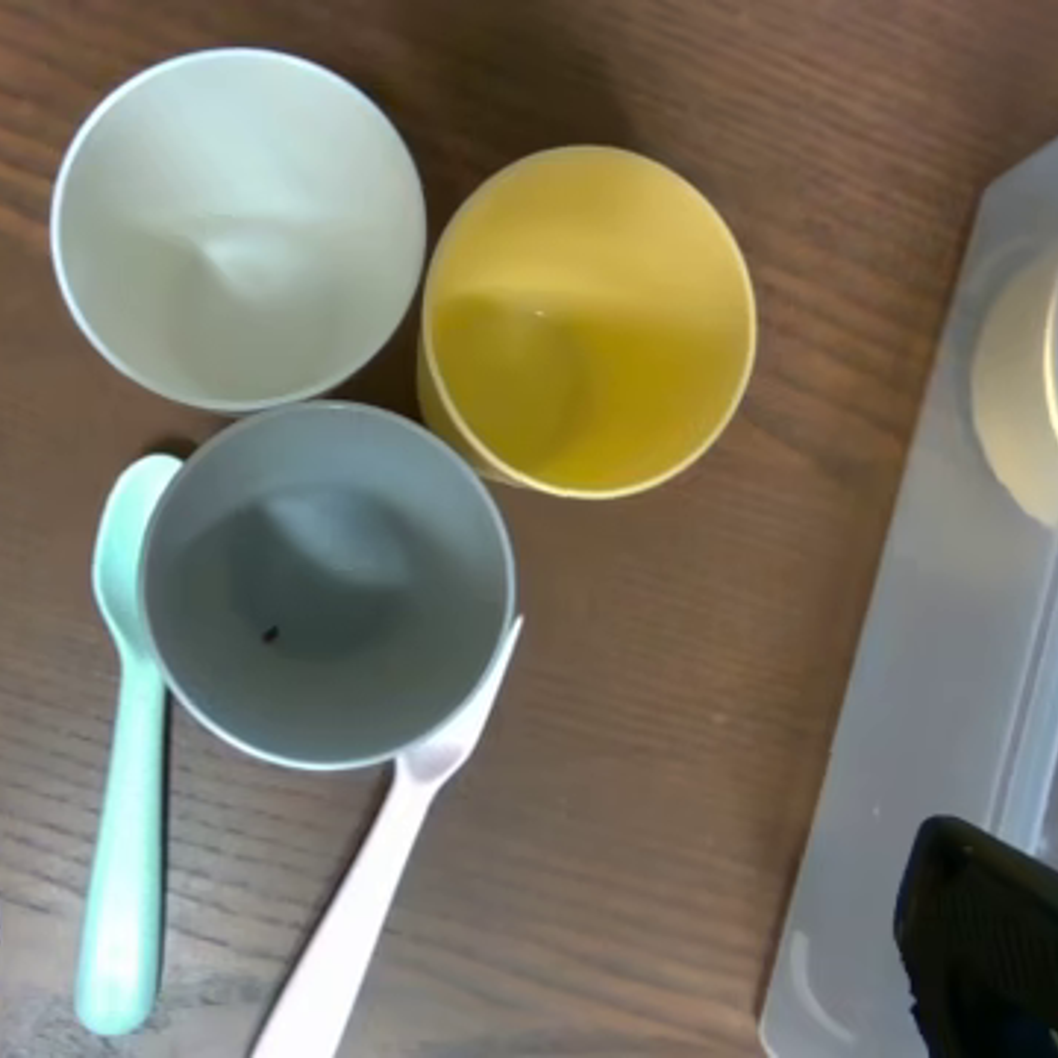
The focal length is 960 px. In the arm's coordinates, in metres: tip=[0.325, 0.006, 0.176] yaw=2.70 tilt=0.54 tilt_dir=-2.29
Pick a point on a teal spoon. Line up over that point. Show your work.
Teal spoon: at (121, 930)
Spot straight below the gripper: (336, 708)
Error right in the picture ≈ -0.054 m
Error up in the picture ≈ -0.068 m
Picture right, in the arm's axes = (cos(yaw), sin(yaw)) = (cos(2.70), sin(2.70)) = (-0.904, 0.427)
Picture up, in the arm's axes = (-sin(yaw), cos(yaw)) = (-0.427, -0.904)
Move = error right × picture right + error up × picture up = -0.054 × (-0.904, 0.427) + (-0.068) × (-0.427, -0.904) = (0.078, 0.038) m
Goal = tip + move = (0.325, 0.006) + (0.078, 0.038) = (0.403, 0.044) m
Distance to move = √(0.078² + 0.038²) = 0.087 m
Lined up before the move (within 0.02 m)? 0.087 ≥ 0.02, so no
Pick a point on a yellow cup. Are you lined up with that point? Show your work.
Yellow cup: at (586, 321)
Spot straight below the gripper: (336, 708)
Error right in the picture ≈ 0.075 m
Error up in the picture ≈ 0.108 m
Picture right, in the arm's axes = (cos(yaw), sin(yaw)) = (cos(2.70), sin(2.70)) = (-0.904, 0.427)
Picture up, in the arm's axes = (-sin(yaw), cos(yaw)) = (-0.427, -0.904)
Move = error right × picture right + error up × picture up = 0.075 × (-0.904, 0.427) + 0.108 × (-0.427, -0.904) = (-0.114, -0.066) m
Goal = tip + move = (0.325, 0.006) + (-0.114, -0.066) = (0.211, -0.060) m
Distance to move = √((-0.114)² + (-0.066)²) = 0.132 m
Lined up (within 0.02 m)? 0.132 ≥ 0.02, so no
